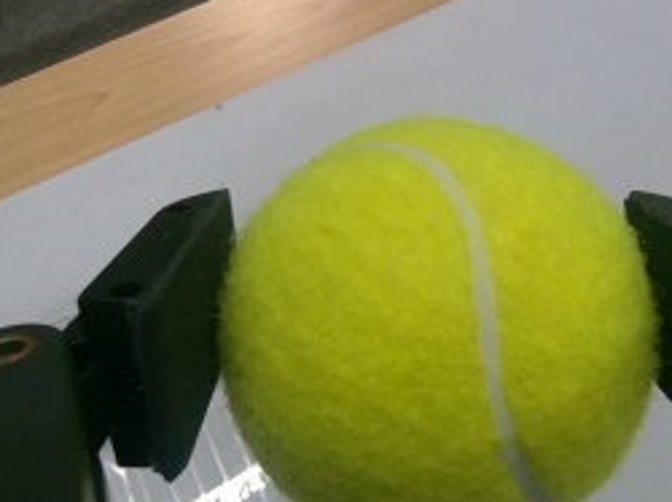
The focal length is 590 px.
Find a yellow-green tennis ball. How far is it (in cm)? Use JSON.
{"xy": [439, 310], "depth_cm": 7.7}
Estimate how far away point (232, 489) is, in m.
0.23
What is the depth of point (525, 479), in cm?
8.0
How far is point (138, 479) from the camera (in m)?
0.23
